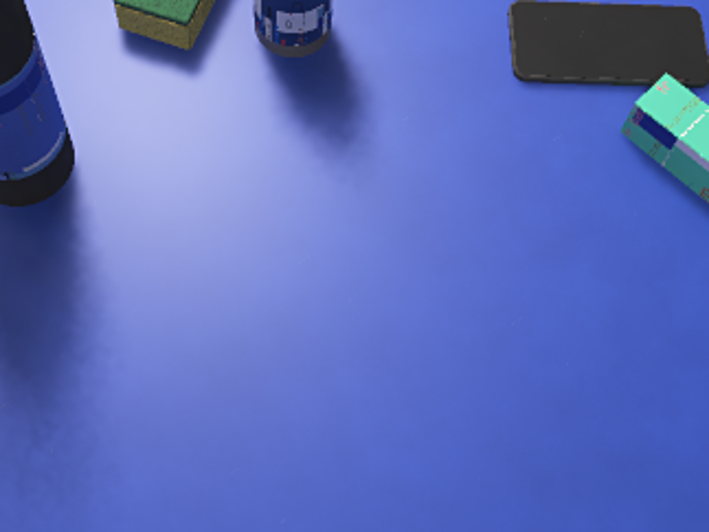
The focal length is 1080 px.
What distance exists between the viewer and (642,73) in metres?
0.845

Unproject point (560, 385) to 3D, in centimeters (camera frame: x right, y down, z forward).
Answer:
(14.0, 8.1, 74.8)

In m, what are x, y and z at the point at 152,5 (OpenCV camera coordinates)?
(-0.153, -0.197, 0.807)

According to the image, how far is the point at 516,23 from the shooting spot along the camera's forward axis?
857 mm

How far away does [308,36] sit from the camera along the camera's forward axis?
819 millimetres

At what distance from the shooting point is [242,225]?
30.74 inches

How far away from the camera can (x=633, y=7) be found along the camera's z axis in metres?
0.870

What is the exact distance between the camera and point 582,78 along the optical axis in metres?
0.840

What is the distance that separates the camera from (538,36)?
0.853 m

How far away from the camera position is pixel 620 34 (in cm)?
85.9

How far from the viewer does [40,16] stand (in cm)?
84.2

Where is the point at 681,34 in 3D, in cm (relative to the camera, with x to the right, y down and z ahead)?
(26.4, -18.7, 86.3)
